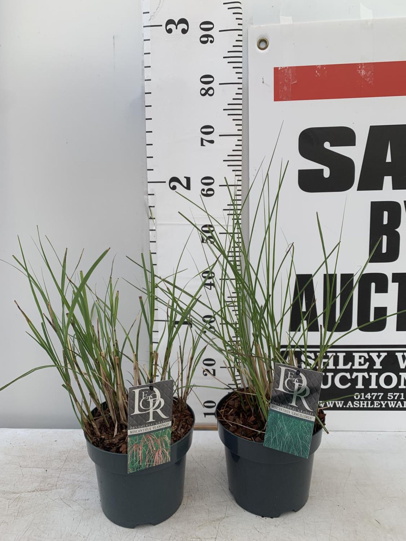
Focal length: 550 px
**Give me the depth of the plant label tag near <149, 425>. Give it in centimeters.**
95.7 cm.

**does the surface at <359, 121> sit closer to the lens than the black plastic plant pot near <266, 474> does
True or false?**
False.

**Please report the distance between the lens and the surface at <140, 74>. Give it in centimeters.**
123.3 cm.

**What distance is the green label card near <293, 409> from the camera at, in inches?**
37.8 in.

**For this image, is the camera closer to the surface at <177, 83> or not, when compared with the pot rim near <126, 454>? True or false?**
False.

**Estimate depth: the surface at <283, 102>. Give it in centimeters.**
121.4 cm.

